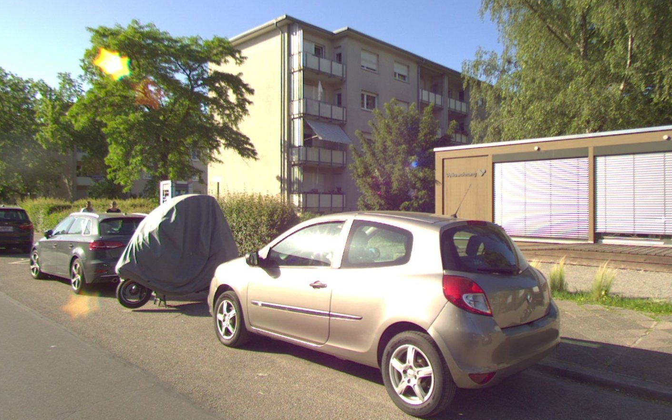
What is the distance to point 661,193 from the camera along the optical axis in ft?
34.5

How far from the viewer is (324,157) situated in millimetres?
28434

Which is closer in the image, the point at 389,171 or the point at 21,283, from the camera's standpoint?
the point at 21,283

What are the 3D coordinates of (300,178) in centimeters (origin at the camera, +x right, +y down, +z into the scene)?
(-198, -180, 2735)

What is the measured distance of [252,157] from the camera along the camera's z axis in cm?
2496

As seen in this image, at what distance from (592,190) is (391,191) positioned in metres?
6.44

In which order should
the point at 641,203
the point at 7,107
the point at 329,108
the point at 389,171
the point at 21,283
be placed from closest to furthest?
1. the point at 21,283
2. the point at 641,203
3. the point at 389,171
4. the point at 329,108
5. the point at 7,107

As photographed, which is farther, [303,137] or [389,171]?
[303,137]

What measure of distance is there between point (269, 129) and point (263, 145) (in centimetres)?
109

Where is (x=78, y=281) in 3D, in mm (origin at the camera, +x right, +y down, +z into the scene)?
(-4433, 1185, 8481)

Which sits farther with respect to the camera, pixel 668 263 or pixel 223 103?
pixel 223 103

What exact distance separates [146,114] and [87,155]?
30546 mm

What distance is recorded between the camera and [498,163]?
13369 mm

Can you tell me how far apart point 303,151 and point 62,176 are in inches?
1726

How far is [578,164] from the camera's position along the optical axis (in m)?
11.8

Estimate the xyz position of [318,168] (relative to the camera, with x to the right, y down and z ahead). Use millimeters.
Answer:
(-1032, -2502, 29057)

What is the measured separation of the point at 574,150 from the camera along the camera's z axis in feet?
39.0

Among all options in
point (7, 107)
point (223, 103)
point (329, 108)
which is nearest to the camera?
point (223, 103)

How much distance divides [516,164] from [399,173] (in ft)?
13.1

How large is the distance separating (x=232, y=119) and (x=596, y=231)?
21526 mm

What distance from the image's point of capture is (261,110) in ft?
97.8

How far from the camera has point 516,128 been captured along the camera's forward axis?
17.5 metres

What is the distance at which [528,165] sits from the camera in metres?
12.7
